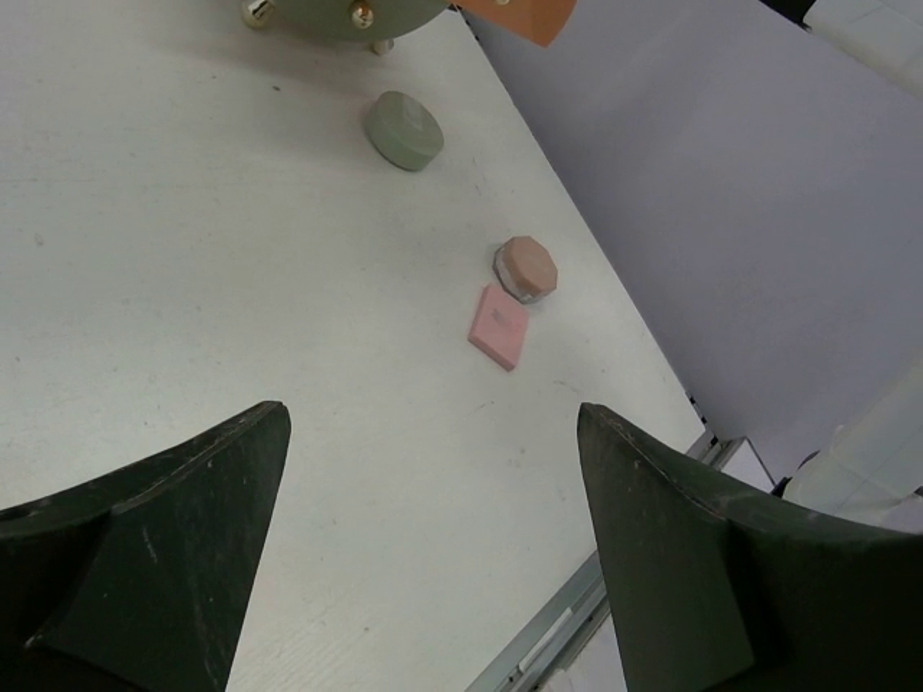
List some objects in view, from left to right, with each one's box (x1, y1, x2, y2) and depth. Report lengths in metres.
- green round container: [363, 91, 444, 172]; 0.528 m
- pink rectangular block: [469, 284, 529, 371]; 0.526 m

